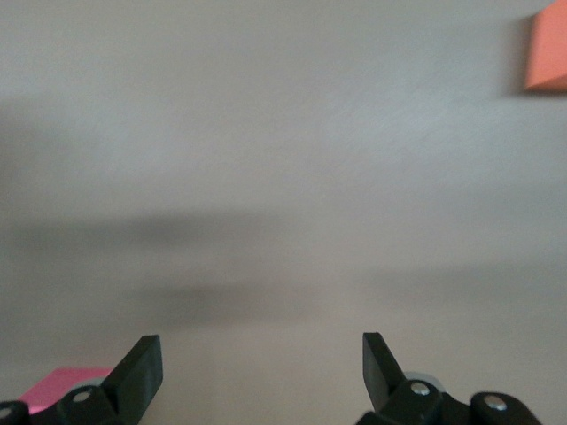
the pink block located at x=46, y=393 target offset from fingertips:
204 millimetres left, 119 millimetres down and 132 millimetres forward.
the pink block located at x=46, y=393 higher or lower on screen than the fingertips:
Lower.
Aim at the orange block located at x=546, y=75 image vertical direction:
Up.
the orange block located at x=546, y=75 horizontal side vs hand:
Right.
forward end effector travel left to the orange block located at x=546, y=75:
133 millimetres.
